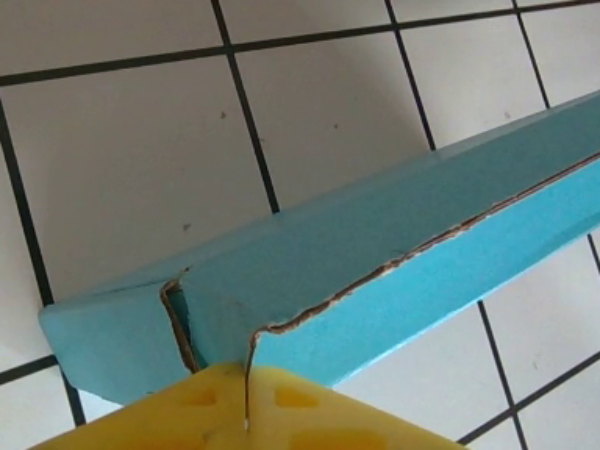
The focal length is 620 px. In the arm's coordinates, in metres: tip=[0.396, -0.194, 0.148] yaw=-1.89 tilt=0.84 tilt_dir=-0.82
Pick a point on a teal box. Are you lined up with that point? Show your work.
Teal box: pixel (332, 282)
Where the gripper would land if it went straight down: (86, 366)
Error right in the picture ≈ 0.015 m
Error up in the picture ≈ 0.018 m
Picture right, in the arm's axes = (cos(yaw), sin(yaw)) = (cos(-1.89), sin(-1.89)) = (-0.314, -0.949)
Picture up, in the arm's axes = (-sin(yaw), cos(yaw)) = (0.949, -0.314)
Move = error right · picture right + error up · picture up = 0.015 · (-0.314, -0.949) + 0.018 · (0.949, -0.314) = (0.012, -0.020) m
Target = tip + move = (0.396, -0.194) + (0.012, -0.020) = (0.408, -0.214) m
Distance to move = √(0.012² + (-0.020)²) = 0.023 m
Lined up (within 0.02 m)? 0.023 ≥ 0.02, so no
